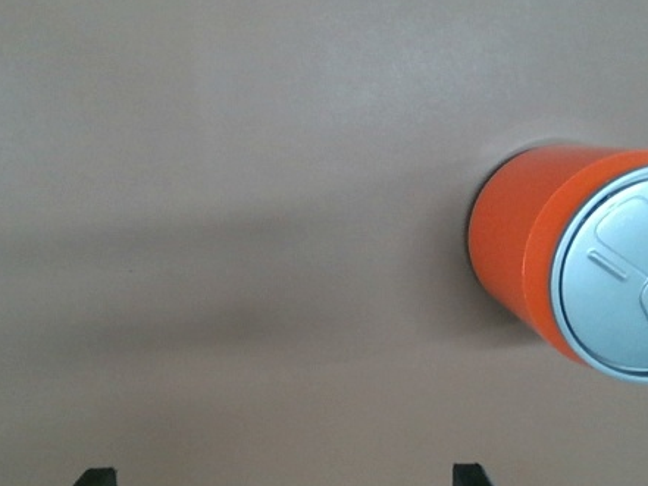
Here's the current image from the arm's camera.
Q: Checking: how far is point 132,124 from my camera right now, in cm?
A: That's 58.3 centimetres.
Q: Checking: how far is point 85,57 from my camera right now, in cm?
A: That's 57.0 centimetres.
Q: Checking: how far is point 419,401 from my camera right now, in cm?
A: That's 64.4 centimetres.
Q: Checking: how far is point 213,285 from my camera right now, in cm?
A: That's 61.5 centimetres.
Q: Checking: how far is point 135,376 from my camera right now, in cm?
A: That's 63.3 centimetres.
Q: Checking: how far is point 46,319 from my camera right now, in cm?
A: That's 61.9 centimetres.
